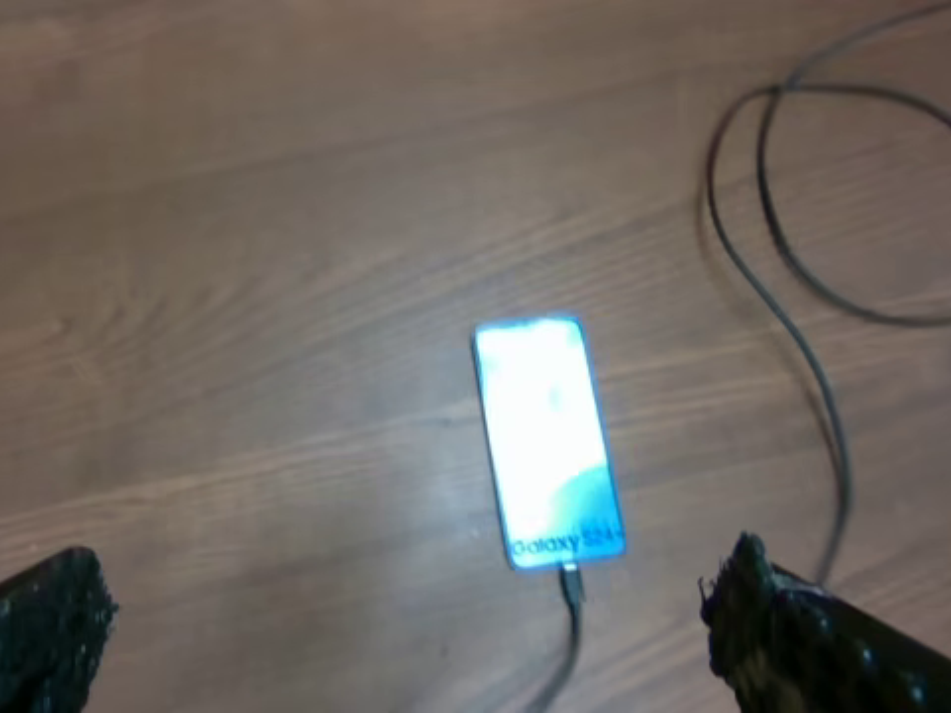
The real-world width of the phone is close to 7 cm.
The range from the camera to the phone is 42 cm.
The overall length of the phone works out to 16 cm.
